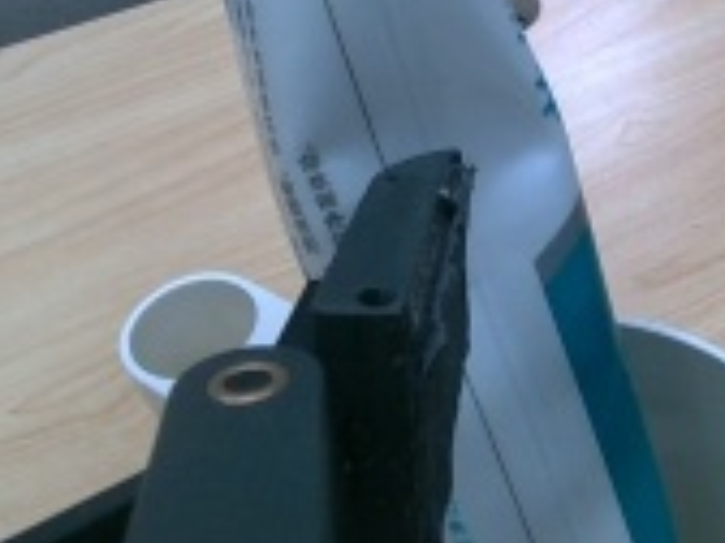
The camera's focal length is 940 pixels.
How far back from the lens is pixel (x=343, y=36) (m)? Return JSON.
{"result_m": 0.100}
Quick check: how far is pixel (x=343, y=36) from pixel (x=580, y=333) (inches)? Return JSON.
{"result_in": 1.6}
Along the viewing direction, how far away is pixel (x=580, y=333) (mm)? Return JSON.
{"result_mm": 100}
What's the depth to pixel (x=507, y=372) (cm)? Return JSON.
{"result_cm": 9.9}
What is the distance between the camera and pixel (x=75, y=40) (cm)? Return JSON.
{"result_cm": 40.1}
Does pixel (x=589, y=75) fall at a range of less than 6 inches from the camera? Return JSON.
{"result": false}
